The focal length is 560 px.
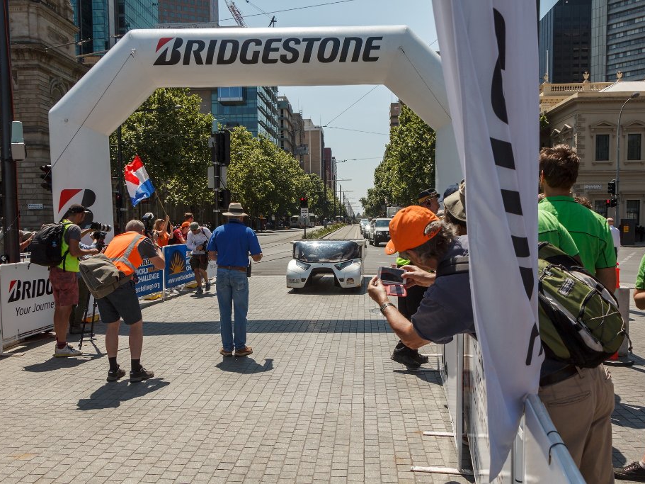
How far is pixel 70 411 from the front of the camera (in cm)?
531

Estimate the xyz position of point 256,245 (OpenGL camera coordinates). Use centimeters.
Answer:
(-87, -5, -736)

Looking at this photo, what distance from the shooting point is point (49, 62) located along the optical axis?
134 feet

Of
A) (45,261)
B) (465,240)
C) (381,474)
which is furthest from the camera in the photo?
(45,261)

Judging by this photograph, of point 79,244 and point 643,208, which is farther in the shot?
point 643,208

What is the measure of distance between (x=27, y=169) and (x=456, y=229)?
4395 cm

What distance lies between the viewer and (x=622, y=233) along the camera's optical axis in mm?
37712

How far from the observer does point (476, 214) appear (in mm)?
1883

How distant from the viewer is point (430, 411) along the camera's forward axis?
17.1ft

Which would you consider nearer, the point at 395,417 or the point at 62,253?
the point at 395,417

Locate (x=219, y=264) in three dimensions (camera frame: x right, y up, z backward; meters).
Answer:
(-1.36, -0.30, -7.28)

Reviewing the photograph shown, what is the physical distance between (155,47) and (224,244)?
14.0 ft

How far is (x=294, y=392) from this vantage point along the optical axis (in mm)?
5811

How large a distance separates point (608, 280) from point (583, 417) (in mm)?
1546

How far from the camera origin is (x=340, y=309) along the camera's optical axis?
11.2 m

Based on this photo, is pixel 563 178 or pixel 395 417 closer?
pixel 563 178

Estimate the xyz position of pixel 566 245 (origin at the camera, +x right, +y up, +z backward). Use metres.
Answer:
(1.29, -0.02, -2.93)

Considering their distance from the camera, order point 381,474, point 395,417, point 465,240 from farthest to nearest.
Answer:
1. point 395,417
2. point 381,474
3. point 465,240

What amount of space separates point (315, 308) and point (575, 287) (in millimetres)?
9275

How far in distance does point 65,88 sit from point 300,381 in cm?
4531

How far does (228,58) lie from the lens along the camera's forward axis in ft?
31.3

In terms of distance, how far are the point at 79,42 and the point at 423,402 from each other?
16911 mm

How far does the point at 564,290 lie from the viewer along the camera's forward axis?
7.17 ft
